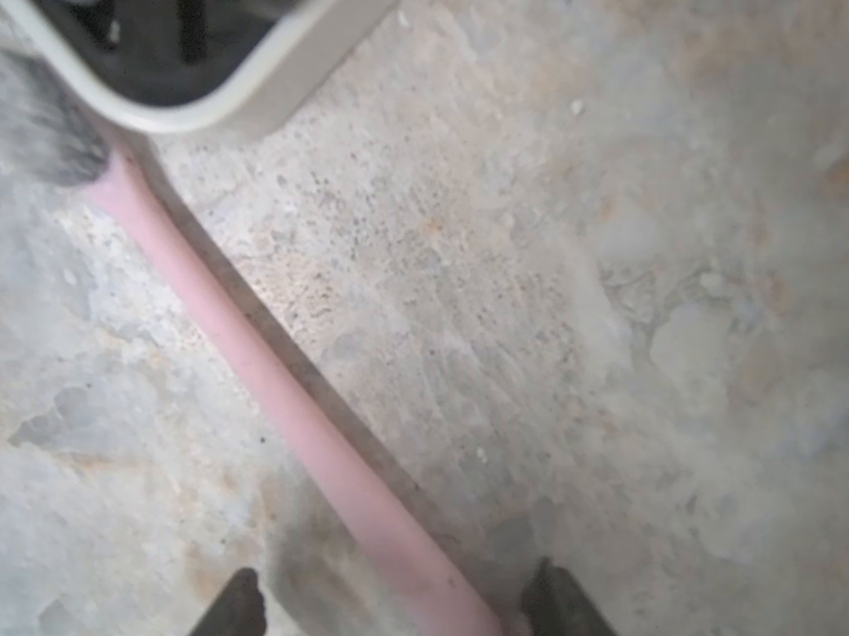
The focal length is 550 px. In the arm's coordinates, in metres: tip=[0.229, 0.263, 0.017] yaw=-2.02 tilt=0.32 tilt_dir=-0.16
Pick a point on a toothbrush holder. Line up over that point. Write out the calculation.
Toothbrush holder: pixel (359, 15)
Where the gripper would land: (403, 578)
Gap right in the picture ≈ -0.006 m
Gap up in the picture ≈ 0.087 m
Picture right, in the arm's axes = (cos(yaw), sin(yaw)) = (cos(-2.02), sin(-2.02)) = (-0.434, -0.901)
Picture up, in the arm's axes = (-sin(yaw), cos(yaw)) = (0.901, -0.434)
Move = gap right · picture right + gap up · picture up = -0.006 · (-0.434, -0.901) + 0.087 · (0.901, -0.434) = (0.081, -0.032) m
Target = tip + move = (0.229, 0.263) + (0.081, -0.032) = (0.310, 0.231) m
Length of the move = √(0.081² + (-0.032)²) = 0.087 m
Lined up to begin with (within 0.02 m)? 0.087 ≥ 0.02, so no
